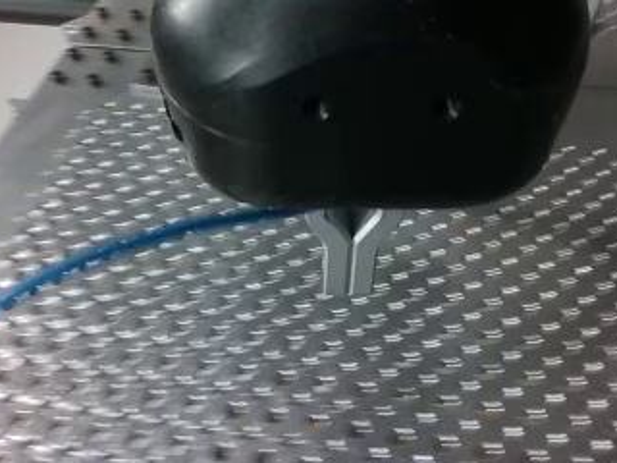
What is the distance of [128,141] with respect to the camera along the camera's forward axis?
40.5 cm

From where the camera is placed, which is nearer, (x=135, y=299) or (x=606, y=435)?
(x=606, y=435)

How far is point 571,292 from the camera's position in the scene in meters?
0.32

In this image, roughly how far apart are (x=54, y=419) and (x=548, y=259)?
274 millimetres

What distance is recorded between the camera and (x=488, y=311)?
12.37 inches

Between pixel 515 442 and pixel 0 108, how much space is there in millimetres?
428

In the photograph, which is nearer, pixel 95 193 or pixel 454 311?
pixel 454 311

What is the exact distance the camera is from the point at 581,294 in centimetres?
32.0

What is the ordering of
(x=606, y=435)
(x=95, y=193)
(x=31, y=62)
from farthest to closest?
(x=31, y=62) > (x=95, y=193) > (x=606, y=435)

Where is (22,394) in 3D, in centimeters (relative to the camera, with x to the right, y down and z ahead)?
(-14.1, 8.0, 28.7)

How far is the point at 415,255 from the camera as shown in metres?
0.34

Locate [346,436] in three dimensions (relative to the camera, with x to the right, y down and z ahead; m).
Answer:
(0.018, 0.096, 0.272)

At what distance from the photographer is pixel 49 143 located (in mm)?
405

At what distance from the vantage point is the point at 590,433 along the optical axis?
272 millimetres

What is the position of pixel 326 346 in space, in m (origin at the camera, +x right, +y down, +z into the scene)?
(0.009, 0.059, 0.302)

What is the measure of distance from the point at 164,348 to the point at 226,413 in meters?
0.05

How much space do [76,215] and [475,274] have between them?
0.24 metres

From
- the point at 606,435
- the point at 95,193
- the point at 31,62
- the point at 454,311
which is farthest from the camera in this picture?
the point at 31,62

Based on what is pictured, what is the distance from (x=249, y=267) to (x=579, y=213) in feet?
0.66

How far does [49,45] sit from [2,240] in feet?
0.77

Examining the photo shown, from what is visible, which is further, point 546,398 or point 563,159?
point 563,159

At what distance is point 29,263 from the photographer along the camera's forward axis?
339mm

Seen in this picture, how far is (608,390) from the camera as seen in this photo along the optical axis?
28.6cm
